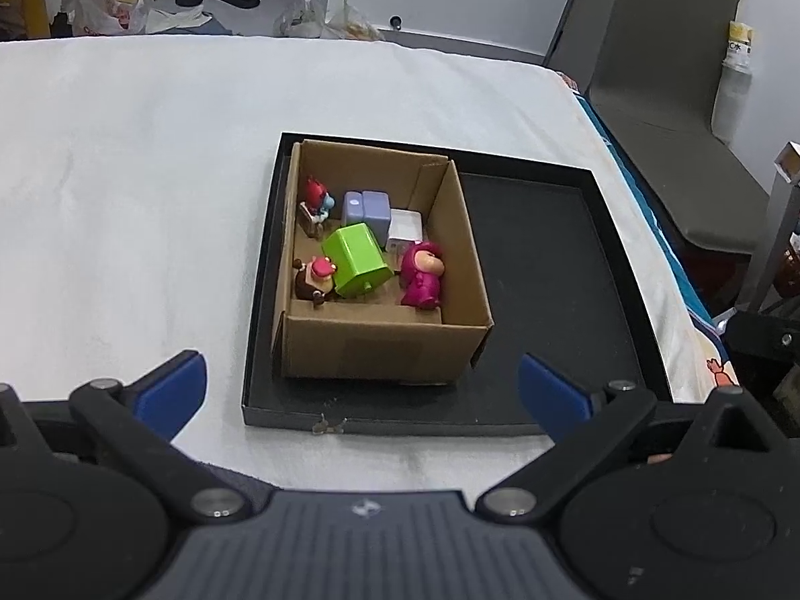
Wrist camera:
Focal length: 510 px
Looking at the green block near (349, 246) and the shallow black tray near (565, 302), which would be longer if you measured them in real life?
shallow black tray

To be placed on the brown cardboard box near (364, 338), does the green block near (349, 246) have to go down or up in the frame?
down

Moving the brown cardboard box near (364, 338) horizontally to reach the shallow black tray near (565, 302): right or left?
right

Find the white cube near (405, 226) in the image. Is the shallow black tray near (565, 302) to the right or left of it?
right

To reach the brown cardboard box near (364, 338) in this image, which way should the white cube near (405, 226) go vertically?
down

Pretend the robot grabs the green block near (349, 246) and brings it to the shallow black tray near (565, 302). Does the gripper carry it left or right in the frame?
right

